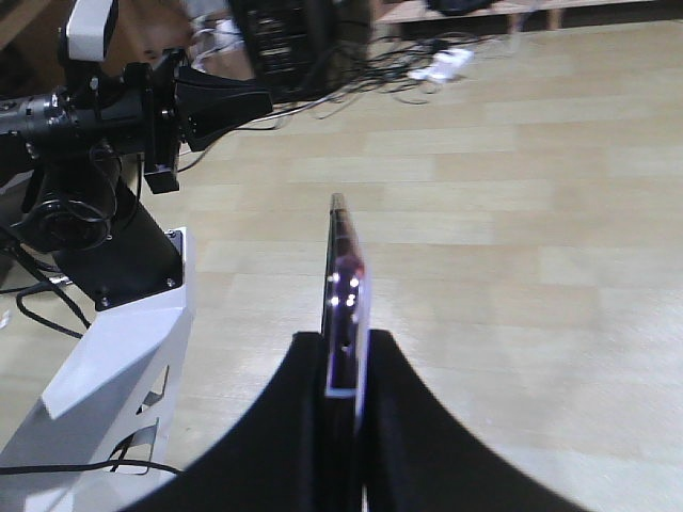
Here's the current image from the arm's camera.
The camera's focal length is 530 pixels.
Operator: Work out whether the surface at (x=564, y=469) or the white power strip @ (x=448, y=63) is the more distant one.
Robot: The white power strip @ (x=448, y=63)
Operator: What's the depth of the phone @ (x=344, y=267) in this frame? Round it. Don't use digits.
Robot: Eleven centimetres
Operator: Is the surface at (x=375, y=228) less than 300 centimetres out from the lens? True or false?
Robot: True
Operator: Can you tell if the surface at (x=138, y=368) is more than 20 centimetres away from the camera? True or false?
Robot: True
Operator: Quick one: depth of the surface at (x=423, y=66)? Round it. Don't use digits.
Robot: Two hundred one centimetres
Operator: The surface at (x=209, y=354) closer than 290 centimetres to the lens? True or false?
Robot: True
